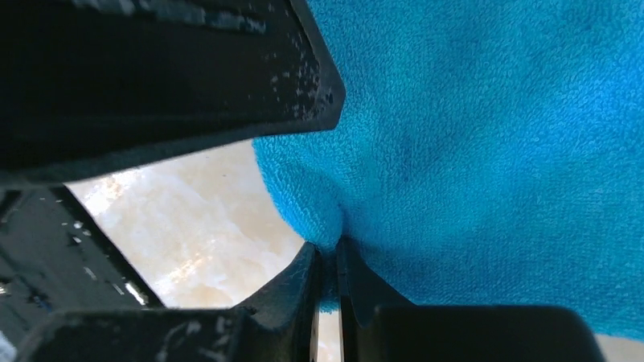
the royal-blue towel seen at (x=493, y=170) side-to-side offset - right 5.5 cm
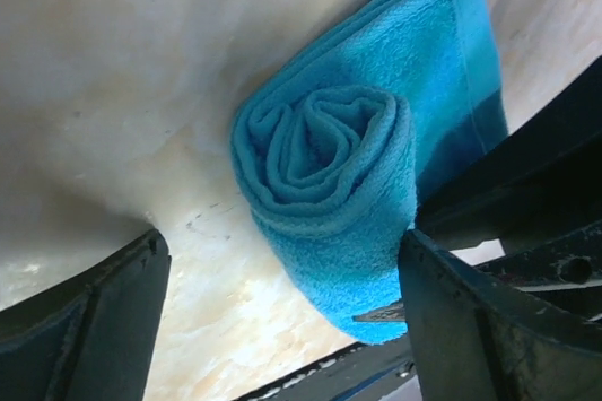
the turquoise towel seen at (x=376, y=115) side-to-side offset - right 2.6 cm
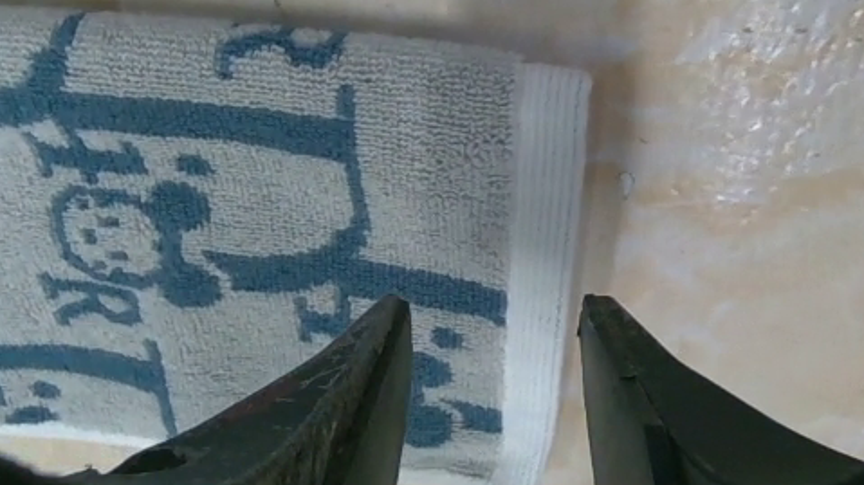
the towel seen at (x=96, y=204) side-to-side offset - left 9.0 cm
